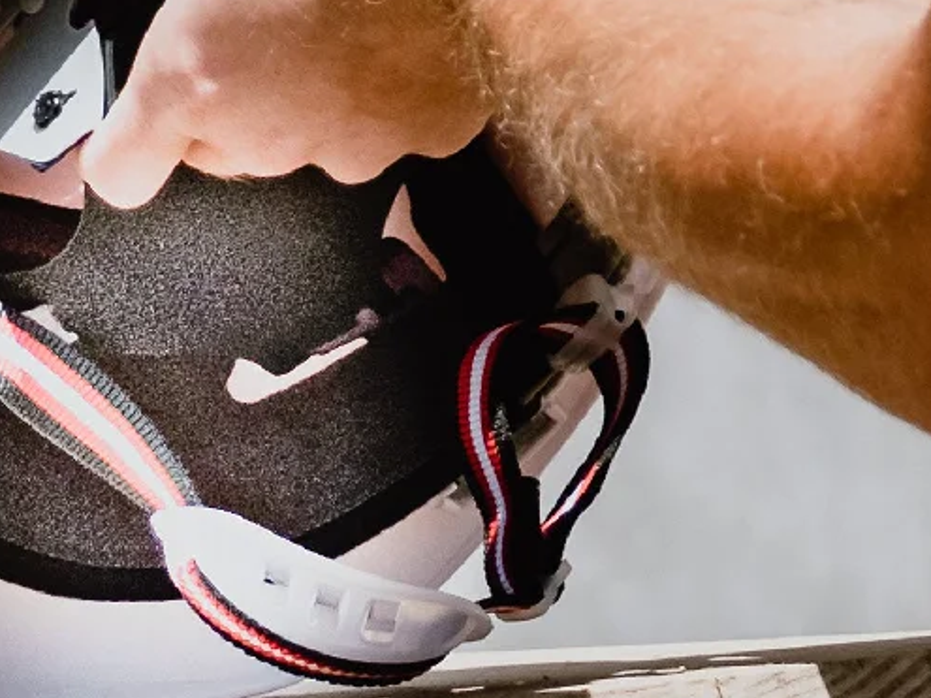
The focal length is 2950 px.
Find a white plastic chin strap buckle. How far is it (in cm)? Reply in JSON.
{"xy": [313, 595], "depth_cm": 68.6}
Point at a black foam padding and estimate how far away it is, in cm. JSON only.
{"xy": [196, 333], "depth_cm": 78.2}
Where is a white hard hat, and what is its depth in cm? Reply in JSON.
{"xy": [166, 328], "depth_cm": 77.8}
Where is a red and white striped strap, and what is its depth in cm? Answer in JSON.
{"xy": [85, 435], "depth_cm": 70.9}
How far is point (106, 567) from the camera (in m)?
0.781
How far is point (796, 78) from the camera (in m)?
0.511
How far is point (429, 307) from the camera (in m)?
0.799
